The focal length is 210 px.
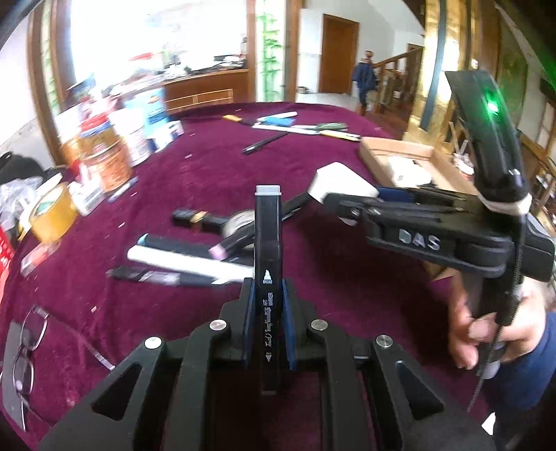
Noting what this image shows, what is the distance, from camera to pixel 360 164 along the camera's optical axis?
1.191 feet

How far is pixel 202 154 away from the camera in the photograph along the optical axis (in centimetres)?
37.3

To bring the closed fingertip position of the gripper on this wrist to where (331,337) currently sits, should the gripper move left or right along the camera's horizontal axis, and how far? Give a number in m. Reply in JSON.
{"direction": "right", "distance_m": 0.024}

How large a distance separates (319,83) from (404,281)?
5037 mm

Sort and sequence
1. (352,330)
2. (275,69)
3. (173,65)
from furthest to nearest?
(275,69) > (173,65) > (352,330)

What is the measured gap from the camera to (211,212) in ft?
0.866

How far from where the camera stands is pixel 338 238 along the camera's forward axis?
0.777ft

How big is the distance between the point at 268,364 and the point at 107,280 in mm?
202

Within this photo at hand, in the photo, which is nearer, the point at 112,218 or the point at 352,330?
the point at 352,330

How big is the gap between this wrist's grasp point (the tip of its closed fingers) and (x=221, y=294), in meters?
0.076

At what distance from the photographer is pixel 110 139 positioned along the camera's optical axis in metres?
0.253

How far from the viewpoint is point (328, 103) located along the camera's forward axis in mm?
3423

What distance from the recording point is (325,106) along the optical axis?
0.626m

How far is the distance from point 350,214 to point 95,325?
0.841ft

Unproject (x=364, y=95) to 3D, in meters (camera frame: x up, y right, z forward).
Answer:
(1.993, 1.461, 2.524)

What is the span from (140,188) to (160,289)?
7.71 inches

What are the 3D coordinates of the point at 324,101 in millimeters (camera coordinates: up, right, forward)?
(2429, 1109, 3496)

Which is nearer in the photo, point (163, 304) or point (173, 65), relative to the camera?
point (163, 304)

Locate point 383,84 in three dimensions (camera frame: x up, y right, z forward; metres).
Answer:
(2.388, 1.942, 2.575)

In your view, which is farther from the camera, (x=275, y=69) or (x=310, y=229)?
(x=275, y=69)

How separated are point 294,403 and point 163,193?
0.308 metres

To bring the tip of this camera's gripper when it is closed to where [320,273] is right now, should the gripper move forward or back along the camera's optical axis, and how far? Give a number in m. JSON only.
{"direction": "forward", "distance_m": 0.075}

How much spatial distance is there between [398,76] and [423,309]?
4047 mm

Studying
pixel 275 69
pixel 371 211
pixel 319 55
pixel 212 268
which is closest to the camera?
pixel 371 211

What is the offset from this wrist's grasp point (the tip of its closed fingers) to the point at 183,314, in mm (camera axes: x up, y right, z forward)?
(-43, -75, 42)

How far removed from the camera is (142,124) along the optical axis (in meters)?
0.331

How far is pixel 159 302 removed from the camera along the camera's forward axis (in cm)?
17.8
